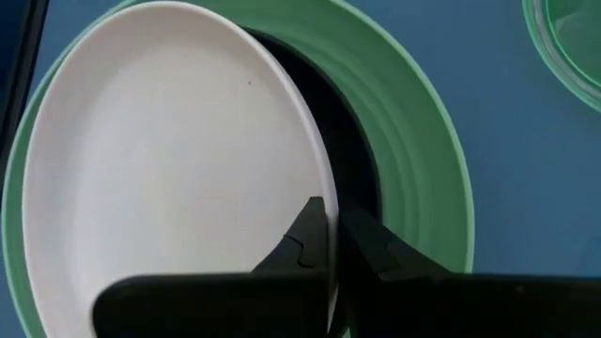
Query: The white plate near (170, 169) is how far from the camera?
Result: 142 millimeters
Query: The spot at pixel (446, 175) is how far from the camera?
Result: 141 millimeters
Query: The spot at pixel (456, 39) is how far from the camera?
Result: 165 millimeters
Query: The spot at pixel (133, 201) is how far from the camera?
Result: 152 millimeters
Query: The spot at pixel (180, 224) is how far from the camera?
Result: 142 millimeters
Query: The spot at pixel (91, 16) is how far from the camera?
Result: 212 millimeters
